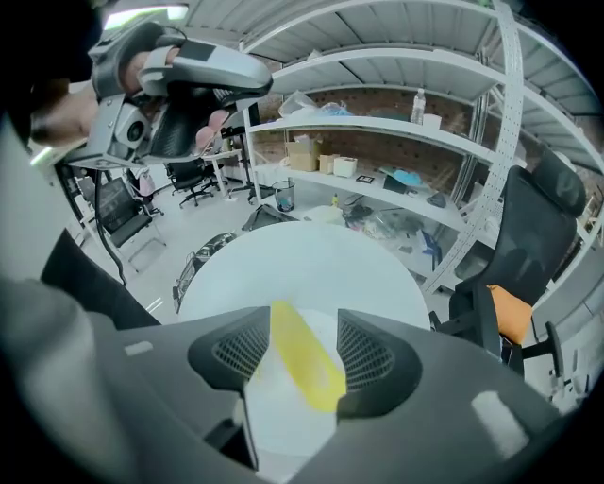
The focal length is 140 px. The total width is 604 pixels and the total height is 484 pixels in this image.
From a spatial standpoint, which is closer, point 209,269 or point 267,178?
point 209,269

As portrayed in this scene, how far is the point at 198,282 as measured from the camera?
0.857 feet

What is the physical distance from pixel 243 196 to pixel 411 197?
2.322 m

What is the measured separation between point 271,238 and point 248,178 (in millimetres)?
2472

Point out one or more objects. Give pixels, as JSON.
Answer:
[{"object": "white plate", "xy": [282, 429]}, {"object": "orange cushion", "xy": [511, 315]}, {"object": "round white table", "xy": [310, 254]}, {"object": "yellow corn cob", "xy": [305, 358]}]

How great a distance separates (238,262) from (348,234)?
11.58 inches

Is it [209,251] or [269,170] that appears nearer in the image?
[209,251]

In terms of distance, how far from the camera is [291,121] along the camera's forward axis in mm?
890

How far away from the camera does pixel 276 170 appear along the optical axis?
1.262 m

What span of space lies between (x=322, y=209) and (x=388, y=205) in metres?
0.744

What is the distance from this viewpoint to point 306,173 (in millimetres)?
1093

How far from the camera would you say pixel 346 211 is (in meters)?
1.335

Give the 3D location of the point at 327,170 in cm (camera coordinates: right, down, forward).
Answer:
(18.0, -52.9, 102.5)

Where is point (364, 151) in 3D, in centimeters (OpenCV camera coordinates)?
(60.7, -87.1, 122.0)

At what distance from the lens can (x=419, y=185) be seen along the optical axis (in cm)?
70.8

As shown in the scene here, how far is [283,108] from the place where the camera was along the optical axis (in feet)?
2.968

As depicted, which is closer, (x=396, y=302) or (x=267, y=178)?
(x=396, y=302)

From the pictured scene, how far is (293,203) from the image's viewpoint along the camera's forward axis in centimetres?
145.9
